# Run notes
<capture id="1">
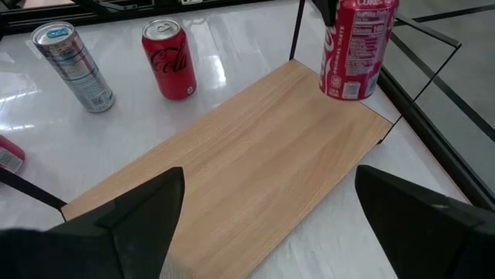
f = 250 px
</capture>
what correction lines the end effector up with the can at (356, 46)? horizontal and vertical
4 in right and 2 in up, then it's aligned.

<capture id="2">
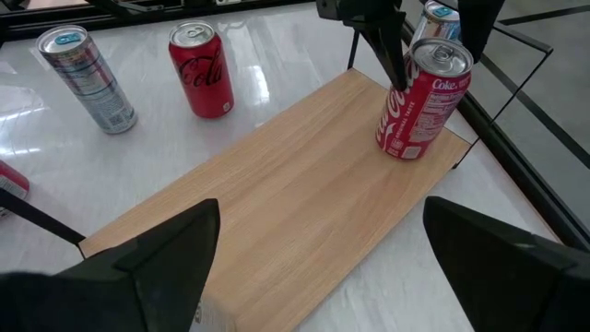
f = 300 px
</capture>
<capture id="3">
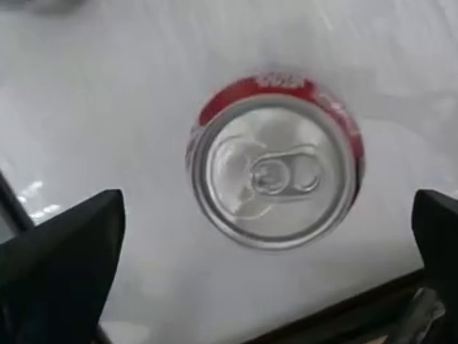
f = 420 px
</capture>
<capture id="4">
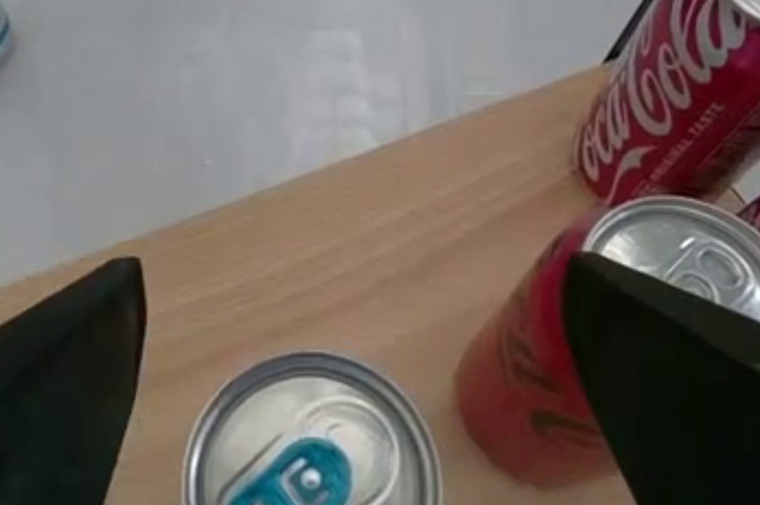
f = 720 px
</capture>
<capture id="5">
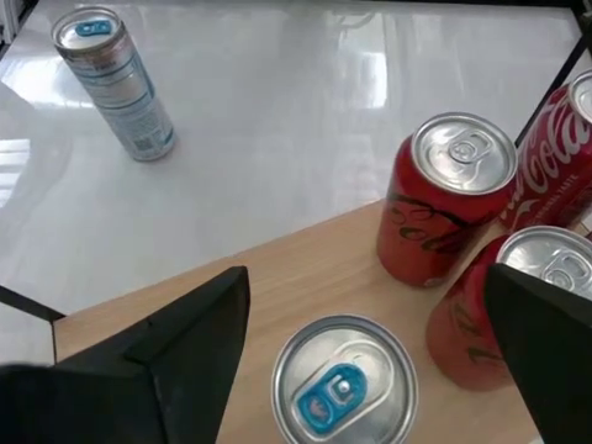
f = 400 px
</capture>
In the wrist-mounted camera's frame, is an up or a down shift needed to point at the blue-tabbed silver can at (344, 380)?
Down.

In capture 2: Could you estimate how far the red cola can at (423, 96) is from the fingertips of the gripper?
The red cola can at (423, 96) is 9 in away.

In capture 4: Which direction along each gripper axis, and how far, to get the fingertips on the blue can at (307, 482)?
Head 0 in left, 2 in down and 1 in forward.

